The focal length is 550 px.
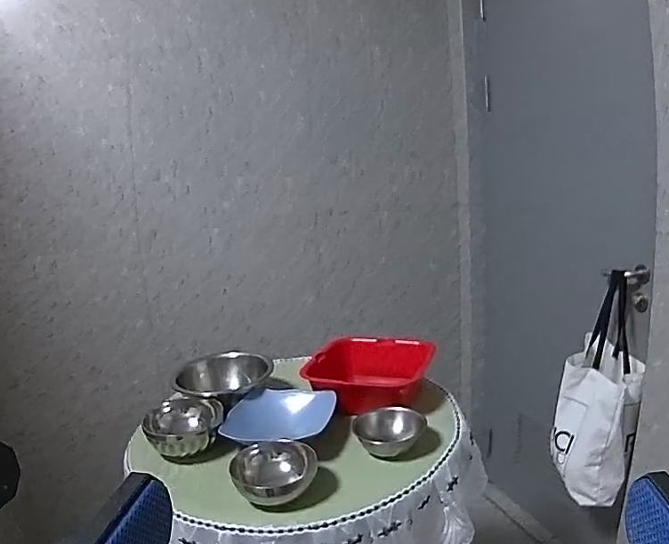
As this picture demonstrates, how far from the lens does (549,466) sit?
1732 mm

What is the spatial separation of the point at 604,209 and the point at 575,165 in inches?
6.79

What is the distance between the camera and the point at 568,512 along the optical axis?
1624 millimetres

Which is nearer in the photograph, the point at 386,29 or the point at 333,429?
the point at 333,429

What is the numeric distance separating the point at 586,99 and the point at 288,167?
38.03 inches

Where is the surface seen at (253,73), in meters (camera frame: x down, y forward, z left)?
(-0.653, 1.715, 0.277)

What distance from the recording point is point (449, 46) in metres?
1.90

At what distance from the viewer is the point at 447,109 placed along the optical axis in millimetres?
1941

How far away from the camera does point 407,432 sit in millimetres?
803

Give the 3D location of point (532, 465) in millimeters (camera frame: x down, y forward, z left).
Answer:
(706, 1833, -721)

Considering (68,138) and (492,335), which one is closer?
(68,138)

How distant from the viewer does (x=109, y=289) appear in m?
1.69

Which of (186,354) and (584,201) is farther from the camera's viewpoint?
(186,354)

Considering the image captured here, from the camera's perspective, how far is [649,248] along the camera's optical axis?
1221mm

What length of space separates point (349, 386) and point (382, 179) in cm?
115.1

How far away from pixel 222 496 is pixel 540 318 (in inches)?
51.71

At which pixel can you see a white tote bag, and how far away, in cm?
[596, 436], 124.0 cm

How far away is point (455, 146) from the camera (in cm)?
197.7

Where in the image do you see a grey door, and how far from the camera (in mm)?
[559, 196], 1558 mm
